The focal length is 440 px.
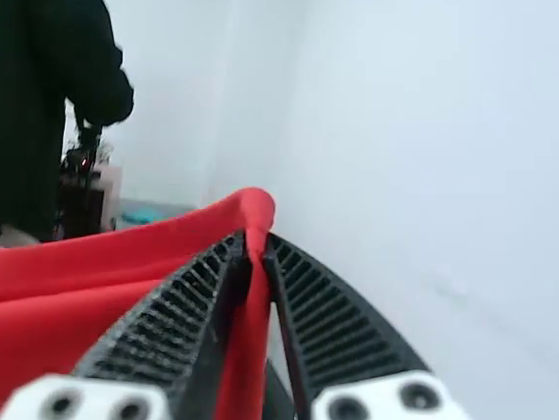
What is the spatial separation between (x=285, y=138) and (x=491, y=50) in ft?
1.916

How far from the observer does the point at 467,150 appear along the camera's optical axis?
65.3 centimetres

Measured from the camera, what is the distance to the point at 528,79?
580mm

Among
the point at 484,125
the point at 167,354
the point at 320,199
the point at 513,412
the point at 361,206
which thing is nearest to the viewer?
the point at 167,354

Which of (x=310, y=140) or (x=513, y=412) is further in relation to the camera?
(x=310, y=140)

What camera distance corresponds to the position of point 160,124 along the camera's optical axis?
151.2 centimetres

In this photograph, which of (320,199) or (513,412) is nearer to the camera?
(513,412)

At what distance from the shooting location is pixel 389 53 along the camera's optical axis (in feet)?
2.734

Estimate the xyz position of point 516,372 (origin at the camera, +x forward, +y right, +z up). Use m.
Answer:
(0.553, 0.287, -0.197)

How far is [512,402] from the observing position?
55.4 centimetres

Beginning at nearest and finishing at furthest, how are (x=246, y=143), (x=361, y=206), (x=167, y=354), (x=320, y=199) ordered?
(x=167, y=354) < (x=361, y=206) < (x=320, y=199) < (x=246, y=143)

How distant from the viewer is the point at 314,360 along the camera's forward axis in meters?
0.089

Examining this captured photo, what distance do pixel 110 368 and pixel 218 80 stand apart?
1.548m

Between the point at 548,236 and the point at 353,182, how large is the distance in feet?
1.290

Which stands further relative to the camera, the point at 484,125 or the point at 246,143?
the point at 246,143

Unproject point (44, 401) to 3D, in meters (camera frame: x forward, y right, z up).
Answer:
(0.074, -0.038, -0.031)

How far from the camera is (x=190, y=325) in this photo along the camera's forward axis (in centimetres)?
9.7

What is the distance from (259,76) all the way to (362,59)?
0.493 meters

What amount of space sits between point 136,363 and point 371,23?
0.935 metres

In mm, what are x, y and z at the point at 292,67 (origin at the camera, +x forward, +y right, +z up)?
(1161, 35, 376)

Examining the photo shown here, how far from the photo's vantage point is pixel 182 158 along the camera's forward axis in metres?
1.551

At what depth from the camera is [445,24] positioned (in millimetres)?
724
